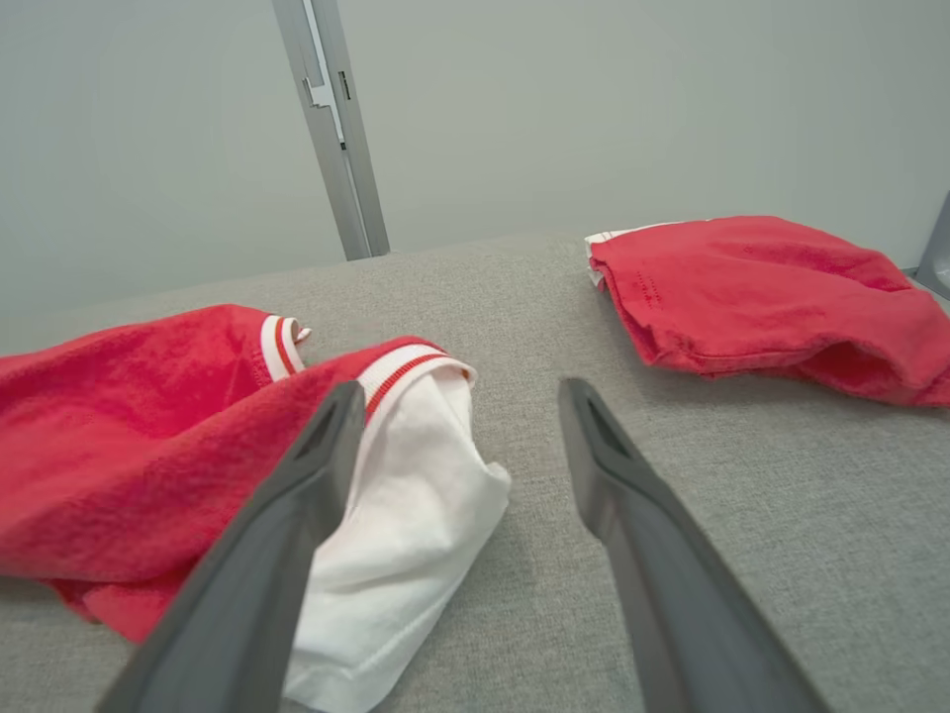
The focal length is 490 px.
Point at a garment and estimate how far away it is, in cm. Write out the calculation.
Location: (58, 468)
Opposite edges: (97, 619), (203, 309)
Span in the image = √((203 - 97)² + (619 - 309)²) = 328 px
Real span ≈ 15.4 cm
Distance from the camera = focal length · real span / span in the image = 490 · 15.4 / 328 = 23.0 cm
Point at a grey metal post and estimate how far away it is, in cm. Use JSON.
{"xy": [938, 275], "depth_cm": 83.6}
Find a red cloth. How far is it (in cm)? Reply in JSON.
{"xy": [757, 295], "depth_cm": 23.6}
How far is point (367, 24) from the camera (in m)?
0.620
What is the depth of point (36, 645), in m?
0.188
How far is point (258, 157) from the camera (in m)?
0.692
